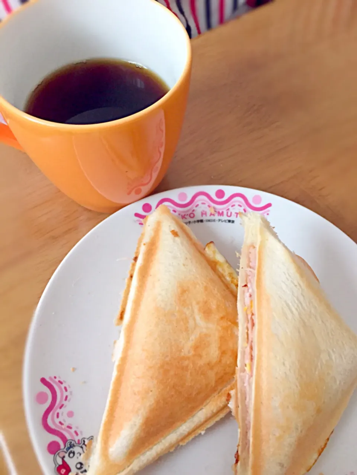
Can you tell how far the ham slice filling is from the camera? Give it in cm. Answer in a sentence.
The picture puts the ham slice filling at a depth of 29.8cm.
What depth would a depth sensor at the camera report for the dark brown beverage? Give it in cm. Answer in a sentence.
The dark brown beverage has a depth from the camera of 32.6cm.
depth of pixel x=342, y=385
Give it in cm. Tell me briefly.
In camera coordinates, pixel x=342, y=385 has a depth of 29.1cm.
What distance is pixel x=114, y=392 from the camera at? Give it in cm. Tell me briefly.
The camera sees pixel x=114, y=392 at a depth of 29.2cm.
